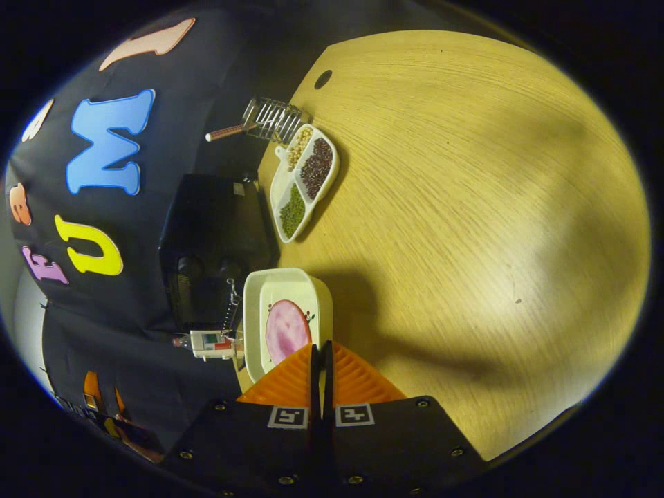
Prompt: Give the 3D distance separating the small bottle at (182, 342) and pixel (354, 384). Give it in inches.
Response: 27.2 inches

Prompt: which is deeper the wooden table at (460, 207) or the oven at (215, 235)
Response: The farther one is the oven.

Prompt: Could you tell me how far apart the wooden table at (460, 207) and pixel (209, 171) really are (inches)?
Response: Around 22.1 inches.

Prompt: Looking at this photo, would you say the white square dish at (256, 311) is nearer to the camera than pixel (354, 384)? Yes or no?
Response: No

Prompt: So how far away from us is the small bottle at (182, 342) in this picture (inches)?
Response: I'd say 20.4 inches.

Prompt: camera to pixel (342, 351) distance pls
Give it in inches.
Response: The camera is 4.8 inches from pixel (342, 351).

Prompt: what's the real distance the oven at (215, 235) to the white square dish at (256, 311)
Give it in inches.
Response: About 5.9 inches.

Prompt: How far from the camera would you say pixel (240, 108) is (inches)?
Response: The camera is 14.7 inches from pixel (240, 108).

